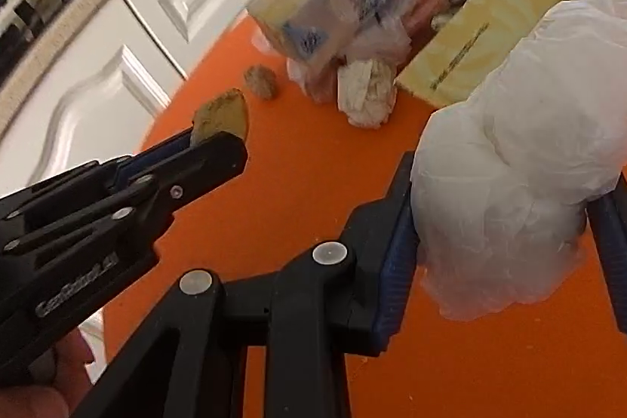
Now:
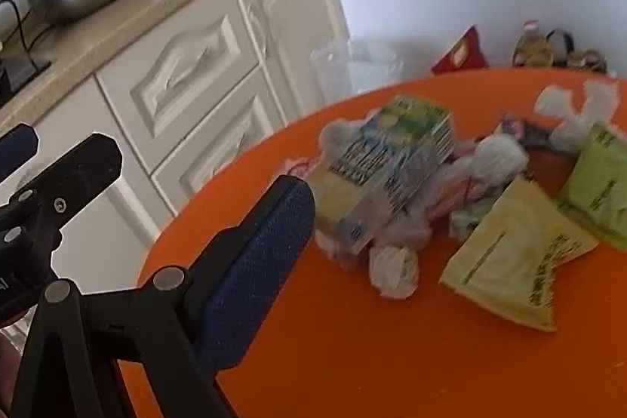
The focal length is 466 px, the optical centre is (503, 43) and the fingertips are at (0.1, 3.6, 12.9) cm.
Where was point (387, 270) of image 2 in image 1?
[351, 87]
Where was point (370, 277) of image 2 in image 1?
[337, 102]
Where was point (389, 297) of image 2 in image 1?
[359, 125]
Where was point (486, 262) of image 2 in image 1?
[462, 63]
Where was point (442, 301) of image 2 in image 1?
[417, 121]
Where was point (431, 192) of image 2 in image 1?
out of view
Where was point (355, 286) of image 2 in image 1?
[328, 119]
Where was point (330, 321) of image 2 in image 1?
[298, 160]
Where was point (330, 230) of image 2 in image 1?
[288, 48]
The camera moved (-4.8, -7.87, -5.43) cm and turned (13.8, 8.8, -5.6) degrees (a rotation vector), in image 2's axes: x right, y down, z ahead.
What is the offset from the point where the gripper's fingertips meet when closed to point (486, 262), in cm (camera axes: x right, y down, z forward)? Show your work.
Match in image 1: (462, 63)
Lens distortion: large, but it has little effect on this depth
Corrected for the turn = (462, 63) rotated by (-13.8, -8.8, 5.6) degrees = (377, 173)
Parallax in x = 377 - 486 = -109 px
Pixels from centre = 377 - 503 = -126 px
Depth = (focal length * move right - pixels from centre * move ahead) / parallax = (466 * (-4.8) - (-126) * (-5.43)) / (-109) = (-2236.8 - 684.18) / (-109) = -2920.98 / (-109) = 26.8 cm
Right of the camera ≈ -1.1 cm
Down from the camera ≈ 13.7 cm
From the fingertips = (right, down, depth) - fingertips = (-1.1, 13.7, 26.8) - (0.1, 3.6, 12.9) = (-1.2, 10.1, 13.9) cm
Would closing now pinch that exact spot? no
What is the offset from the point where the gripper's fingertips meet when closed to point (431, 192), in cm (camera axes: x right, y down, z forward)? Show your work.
Match in image 1: out of view, so can't triangulate
Depth ≈ 32.0 cm
Right of the camera ≈ -5.2 cm
Down from the camera ≈ 10.7 cm
From the fingertips = (right, down, depth) - fingertips = (-5.2, 10.7, 32.0) - (0.1, 3.6, 12.9) = (-5.3, 7.1, 19.1) cm
Would closing now pinch that exact spot? no
